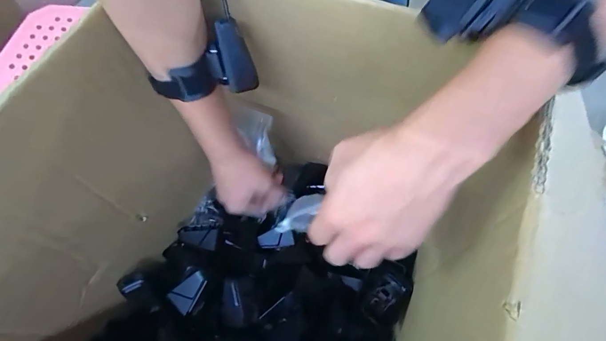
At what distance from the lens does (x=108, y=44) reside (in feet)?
1.06

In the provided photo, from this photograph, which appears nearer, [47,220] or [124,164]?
[47,220]

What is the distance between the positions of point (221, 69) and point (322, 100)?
0.14m

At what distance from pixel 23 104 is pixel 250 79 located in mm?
195

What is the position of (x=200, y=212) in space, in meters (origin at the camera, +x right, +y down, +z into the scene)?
(-0.175, 0.071, 0.583)

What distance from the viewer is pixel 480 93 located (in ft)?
0.66

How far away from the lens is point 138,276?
0.47m

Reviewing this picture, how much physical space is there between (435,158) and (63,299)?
42.6 cm

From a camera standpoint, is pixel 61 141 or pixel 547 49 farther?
pixel 61 141

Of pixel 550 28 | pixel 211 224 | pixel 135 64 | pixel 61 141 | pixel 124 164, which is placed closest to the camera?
pixel 550 28

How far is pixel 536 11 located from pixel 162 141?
40.3 cm

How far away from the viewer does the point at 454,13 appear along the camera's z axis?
0.22m

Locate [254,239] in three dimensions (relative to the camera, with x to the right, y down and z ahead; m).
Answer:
(-0.075, 0.106, 0.523)

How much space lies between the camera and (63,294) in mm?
386

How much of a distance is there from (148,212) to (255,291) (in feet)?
0.60

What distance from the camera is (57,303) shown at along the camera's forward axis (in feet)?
1.25

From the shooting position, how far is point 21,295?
335mm

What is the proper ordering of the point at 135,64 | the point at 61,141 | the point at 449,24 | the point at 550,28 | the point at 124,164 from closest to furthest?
the point at 550,28, the point at 449,24, the point at 61,141, the point at 135,64, the point at 124,164

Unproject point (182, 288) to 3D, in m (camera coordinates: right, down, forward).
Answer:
(-0.159, 0.156, 0.450)

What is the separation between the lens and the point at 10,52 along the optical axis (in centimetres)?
76.5

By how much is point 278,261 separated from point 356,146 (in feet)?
1.04

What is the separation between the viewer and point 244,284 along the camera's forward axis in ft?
1.57

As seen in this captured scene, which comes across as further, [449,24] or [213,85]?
[213,85]
